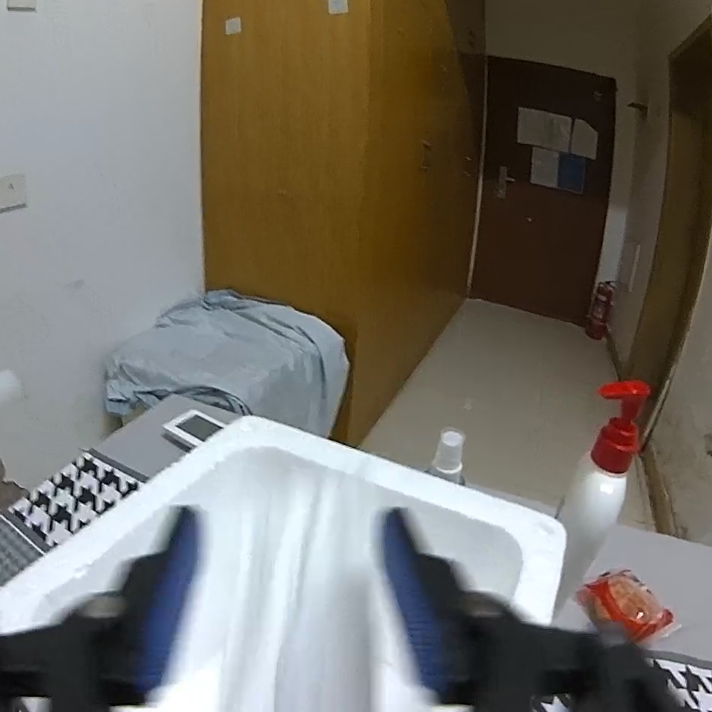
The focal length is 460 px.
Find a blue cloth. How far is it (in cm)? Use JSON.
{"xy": [229, 346], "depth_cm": 129.5}
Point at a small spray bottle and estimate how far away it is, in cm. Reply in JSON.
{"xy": [446, 456], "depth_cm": 29.1}
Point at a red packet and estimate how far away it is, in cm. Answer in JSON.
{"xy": [626, 603], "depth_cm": 26.4}
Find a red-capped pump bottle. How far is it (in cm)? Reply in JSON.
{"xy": [597, 481], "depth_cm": 22.2}
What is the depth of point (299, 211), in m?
1.305
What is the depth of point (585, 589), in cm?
29.9
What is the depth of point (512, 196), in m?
3.001
